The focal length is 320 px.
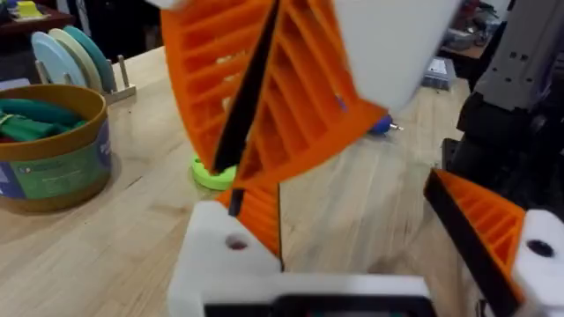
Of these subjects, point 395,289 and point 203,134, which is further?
point 203,134

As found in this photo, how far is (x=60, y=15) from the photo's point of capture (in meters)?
1.36

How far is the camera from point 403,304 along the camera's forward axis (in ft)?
0.27

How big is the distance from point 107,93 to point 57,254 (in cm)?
33.1

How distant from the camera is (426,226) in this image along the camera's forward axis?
39.6 centimetres

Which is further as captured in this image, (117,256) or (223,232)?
(117,256)

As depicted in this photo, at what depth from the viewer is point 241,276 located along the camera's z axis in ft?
0.34

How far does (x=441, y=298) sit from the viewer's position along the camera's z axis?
1.046ft

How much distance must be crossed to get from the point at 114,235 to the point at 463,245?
1.063 ft

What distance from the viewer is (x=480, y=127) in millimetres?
395

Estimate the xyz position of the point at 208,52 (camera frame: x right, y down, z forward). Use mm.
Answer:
(-26, -41, 119)

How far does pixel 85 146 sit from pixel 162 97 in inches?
11.47

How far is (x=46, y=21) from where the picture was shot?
1.29m

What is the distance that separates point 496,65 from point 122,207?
45.8 cm

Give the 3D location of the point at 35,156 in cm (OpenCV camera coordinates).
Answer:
(-23.2, -0.5, 30.5)

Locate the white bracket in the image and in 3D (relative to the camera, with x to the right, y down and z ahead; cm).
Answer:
(221, 256), at (-2.2, 3.6, 12.0)

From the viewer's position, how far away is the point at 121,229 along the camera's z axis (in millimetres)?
348
